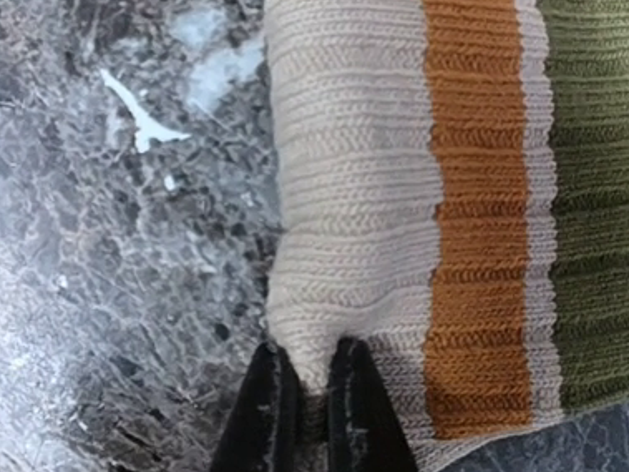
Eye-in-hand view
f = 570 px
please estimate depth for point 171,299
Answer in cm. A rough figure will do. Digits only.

9

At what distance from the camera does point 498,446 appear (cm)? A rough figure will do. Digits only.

10

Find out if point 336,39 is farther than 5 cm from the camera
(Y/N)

Y.

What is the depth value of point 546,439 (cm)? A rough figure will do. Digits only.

11

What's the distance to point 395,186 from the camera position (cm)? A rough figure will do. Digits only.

9

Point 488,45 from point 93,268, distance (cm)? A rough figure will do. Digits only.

8

